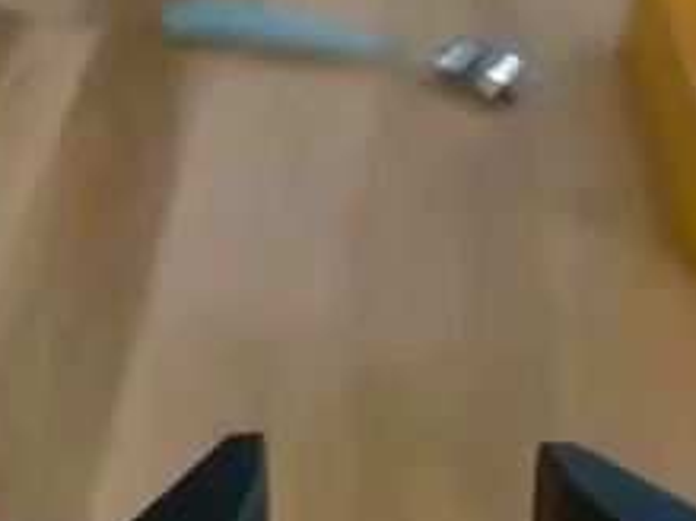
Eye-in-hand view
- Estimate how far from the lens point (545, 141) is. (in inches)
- 16.9 inches
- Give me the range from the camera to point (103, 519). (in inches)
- 10.1 inches
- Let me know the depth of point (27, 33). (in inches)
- 14.9 inches
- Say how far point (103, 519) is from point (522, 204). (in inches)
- 8.2 inches
